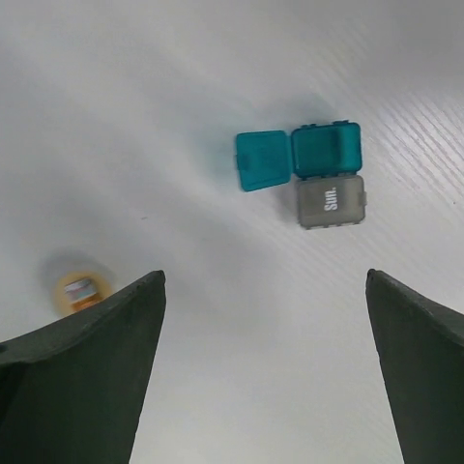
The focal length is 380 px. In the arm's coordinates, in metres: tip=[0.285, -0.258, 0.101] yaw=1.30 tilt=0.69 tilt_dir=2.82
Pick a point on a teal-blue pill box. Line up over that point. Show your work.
Teal-blue pill box: pixel (326, 150)
Spot straight below the gripper: (262, 235)
Gap right in the picture ≈ 0.036 m
Gap up in the picture ≈ 0.051 m
Picture right, in the arm's axes = (cos(yaw), sin(yaw)) = (cos(1.30), sin(1.30)) = (0.267, 0.964)
Picture up, in the arm's axes = (-sin(yaw), cos(yaw)) = (-0.964, 0.267)
Move = gap right × picture right + gap up × picture up = 0.036 × (0.267, 0.964) + 0.051 × (-0.964, 0.267) = (-0.040, 0.048) m
Goal = tip + move = (0.285, -0.258) + (-0.040, 0.048) = (0.245, -0.210) m
Distance to move = √((-0.040)² + 0.048²) = 0.062 m
Lined up before the move (within 0.02 m)? 0.062 ≥ 0.02, so no
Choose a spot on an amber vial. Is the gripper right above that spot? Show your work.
Amber vial: pixel (82, 290)
Spot straight below the gripper: (262, 235)
Gap right in the picture ≈ -0.110 m
Gap up in the picture ≈ -0.030 m
Picture right, in the arm's axes = (cos(yaw), sin(yaw)) = (cos(1.30), sin(1.30)) = (0.267, 0.964)
Picture up, in the arm's axes = (-sin(yaw), cos(yaw)) = (-0.964, 0.267)
Move = gap right × picture right + gap up × picture up = -0.110 × (0.267, 0.964) + (-0.030) × (-0.964, 0.267) = (0.000, -0.114) m
Goal = tip + move = (0.285, -0.258) + (0.000, -0.114) = (0.285, -0.372) m
Distance to move = √(0.000² + (-0.114)²) = 0.114 m
Lined up (within 0.02 m)? 0.114 ≥ 0.02, so no
